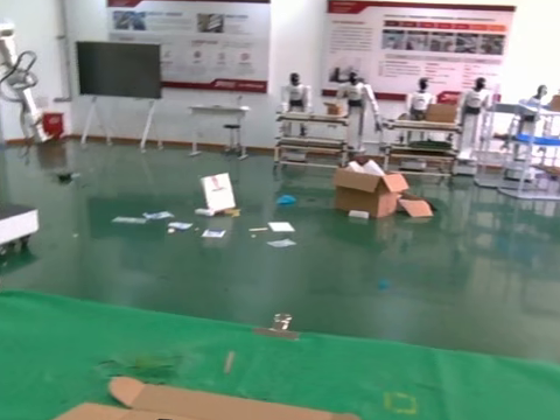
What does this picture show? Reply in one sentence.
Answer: It shows a large room with a shiny green floor scattered with papers and an open cardboard box, with humanoid robots, workbenches and a dark screen along the back wall.
I want to know how far the stand located at (117, 71) is from the camera. Answer in metres. Just the number.
Answer: 7.27
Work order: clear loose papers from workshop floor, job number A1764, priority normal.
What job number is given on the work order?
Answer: The job number is A1764.
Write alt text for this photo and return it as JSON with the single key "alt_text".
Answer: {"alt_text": "Robotics workspace with humanoid robots by the back wall and litter on a green floor"}
Does pixel (36, 8) lie beyond 4 m of the camera? (Y/N)
Answer: Y
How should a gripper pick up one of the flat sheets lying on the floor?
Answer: Pinch a lifted edge gently.
